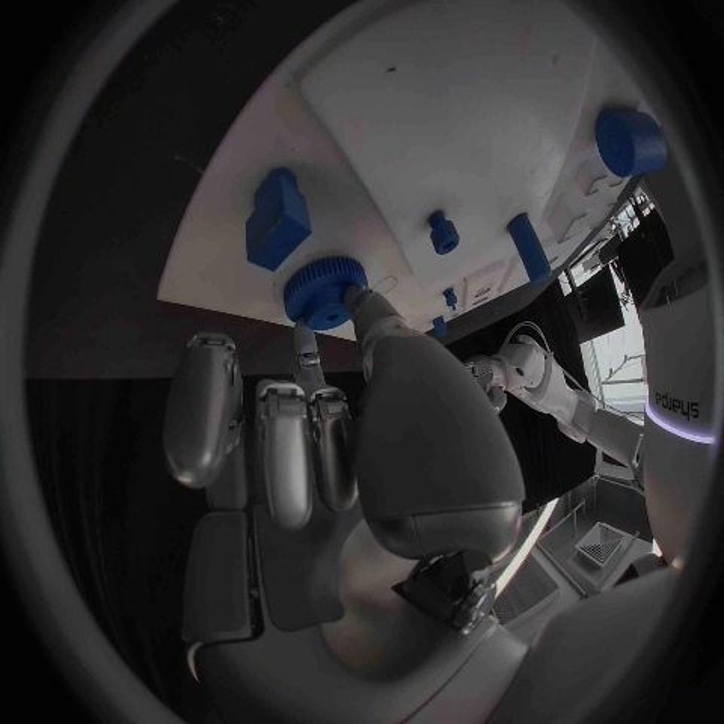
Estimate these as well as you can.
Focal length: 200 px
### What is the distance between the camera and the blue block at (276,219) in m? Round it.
It's about 0.05 m away.

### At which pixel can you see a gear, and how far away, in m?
(323,291), 0.12 m

